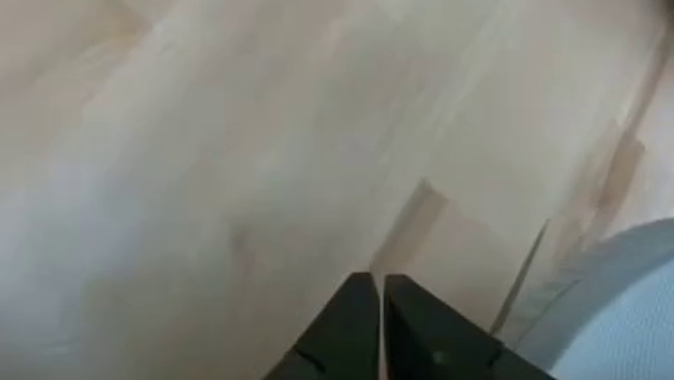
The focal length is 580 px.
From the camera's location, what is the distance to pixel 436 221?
0.177 metres

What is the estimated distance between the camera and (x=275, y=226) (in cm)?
16.1

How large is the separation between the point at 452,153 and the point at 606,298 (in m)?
0.065

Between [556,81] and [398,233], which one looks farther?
[556,81]

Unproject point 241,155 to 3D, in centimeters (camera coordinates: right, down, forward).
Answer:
(-2.6, -1.0, 16.1)

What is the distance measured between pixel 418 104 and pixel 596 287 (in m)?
0.075

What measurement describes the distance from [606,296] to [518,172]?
6.2 cm

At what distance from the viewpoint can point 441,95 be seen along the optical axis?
185 mm

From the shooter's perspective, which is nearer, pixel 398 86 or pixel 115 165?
pixel 115 165

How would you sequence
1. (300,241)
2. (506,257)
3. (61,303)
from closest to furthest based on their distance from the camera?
(61,303)
(300,241)
(506,257)

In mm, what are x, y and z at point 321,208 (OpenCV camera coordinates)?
(-4, 5, 166)

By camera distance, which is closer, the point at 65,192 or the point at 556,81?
the point at 65,192

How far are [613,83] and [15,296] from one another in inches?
7.87

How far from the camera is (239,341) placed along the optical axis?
0.152m

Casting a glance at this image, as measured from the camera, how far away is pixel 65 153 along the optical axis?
0.480ft

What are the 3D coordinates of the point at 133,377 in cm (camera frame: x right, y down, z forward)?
(-5.0, 4.6, 14.3)

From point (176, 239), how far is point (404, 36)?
0.305ft

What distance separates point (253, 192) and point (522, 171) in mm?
88

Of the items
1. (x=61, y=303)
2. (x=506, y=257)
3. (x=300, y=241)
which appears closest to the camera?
(x=61, y=303)

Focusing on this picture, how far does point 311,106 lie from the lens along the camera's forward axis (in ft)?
0.557

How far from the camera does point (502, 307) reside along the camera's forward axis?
179 millimetres

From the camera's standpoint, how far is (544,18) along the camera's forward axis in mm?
204

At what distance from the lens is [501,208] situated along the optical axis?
18.5cm
